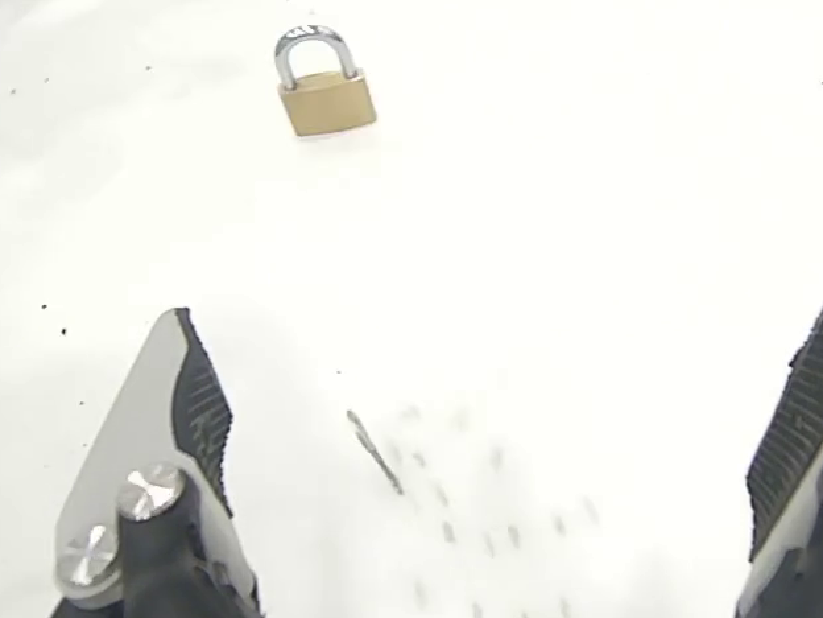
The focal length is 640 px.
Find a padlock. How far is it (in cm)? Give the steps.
Position in the image: (322, 103)
Edges: (280, 91), (360, 67)
Size in pixels = √((360 − 280)² + (91 − 67)²) = 84 px
Physical size ≈ 4.3 cm
Depth = focal length × physical size / size in pixels = 640 × 4.3 / 84 = 32.8 cm
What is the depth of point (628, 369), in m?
0.263
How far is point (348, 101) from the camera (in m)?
0.334
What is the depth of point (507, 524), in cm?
23.2
